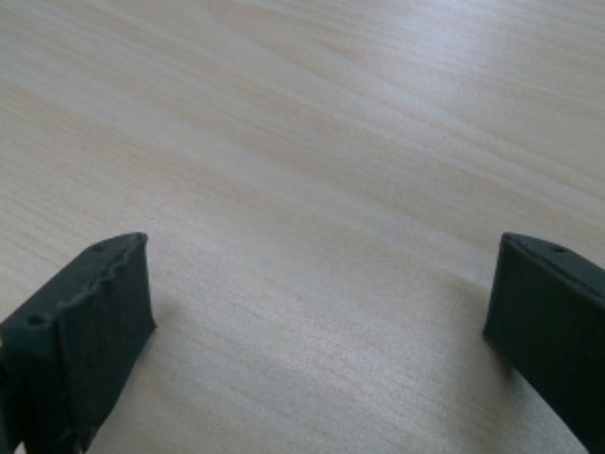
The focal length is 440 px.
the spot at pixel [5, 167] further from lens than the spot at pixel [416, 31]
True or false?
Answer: false
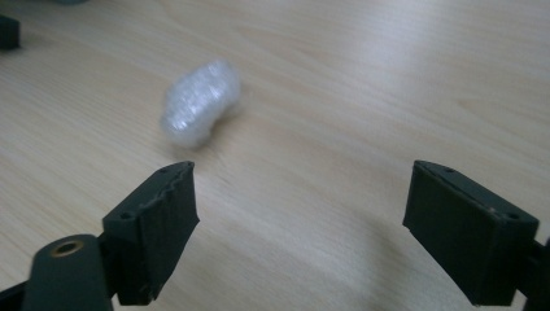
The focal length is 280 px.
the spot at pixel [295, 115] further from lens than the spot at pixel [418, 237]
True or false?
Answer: true
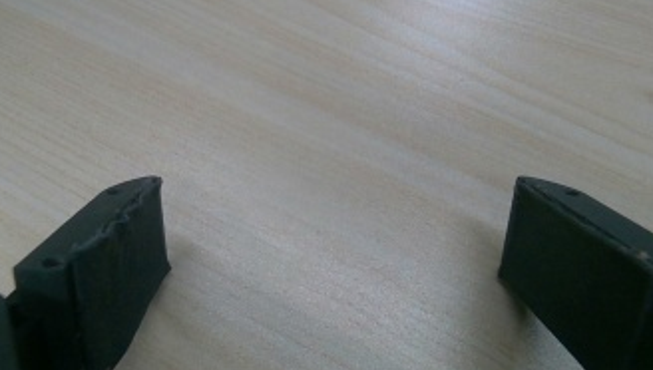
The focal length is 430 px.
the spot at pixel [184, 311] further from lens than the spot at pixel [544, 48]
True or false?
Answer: false
